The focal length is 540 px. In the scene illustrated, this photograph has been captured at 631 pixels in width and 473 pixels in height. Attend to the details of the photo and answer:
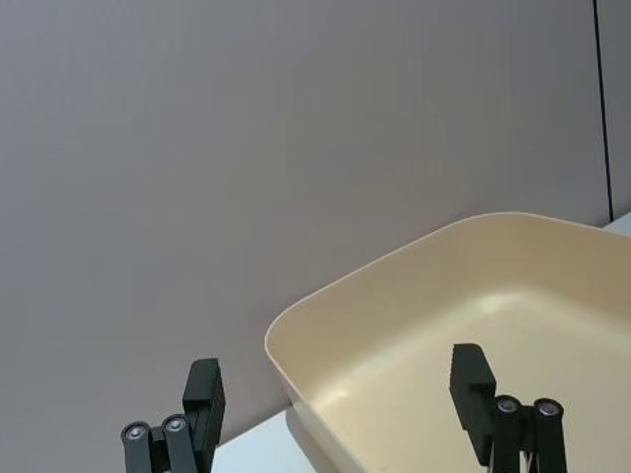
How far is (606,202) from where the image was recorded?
21.49 inches

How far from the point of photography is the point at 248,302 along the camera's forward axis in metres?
0.387

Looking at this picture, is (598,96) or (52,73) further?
(598,96)

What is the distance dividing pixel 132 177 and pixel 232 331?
12.8 centimetres

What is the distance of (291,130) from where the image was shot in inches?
14.67

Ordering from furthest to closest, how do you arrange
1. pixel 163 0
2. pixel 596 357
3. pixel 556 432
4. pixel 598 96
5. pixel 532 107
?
1. pixel 598 96
2. pixel 532 107
3. pixel 596 357
4. pixel 163 0
5. pixel 556 432

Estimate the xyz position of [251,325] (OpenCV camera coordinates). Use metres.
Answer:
(-0.046, 0.065, 0.391)

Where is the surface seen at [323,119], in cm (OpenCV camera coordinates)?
(0.5, -8.1, 38.2)

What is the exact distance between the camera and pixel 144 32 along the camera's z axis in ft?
1.036

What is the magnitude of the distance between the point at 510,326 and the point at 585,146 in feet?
0.667

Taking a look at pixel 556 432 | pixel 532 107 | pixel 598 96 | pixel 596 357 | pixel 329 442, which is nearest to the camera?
pixel 556 432

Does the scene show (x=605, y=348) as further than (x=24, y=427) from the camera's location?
Yes

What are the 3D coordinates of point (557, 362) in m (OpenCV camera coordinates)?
(0.172, 0.090, 0.380)

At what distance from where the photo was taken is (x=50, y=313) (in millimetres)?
323

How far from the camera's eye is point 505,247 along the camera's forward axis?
0.454 m

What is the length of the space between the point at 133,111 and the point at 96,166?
3.9 centimetres

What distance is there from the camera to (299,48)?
36.3 centimetres

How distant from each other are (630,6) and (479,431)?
0.495 m

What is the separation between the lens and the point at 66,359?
33.3cm

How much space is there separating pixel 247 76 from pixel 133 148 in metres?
0.086

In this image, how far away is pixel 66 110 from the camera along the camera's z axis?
30.5cm

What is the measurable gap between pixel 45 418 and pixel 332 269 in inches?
8.66
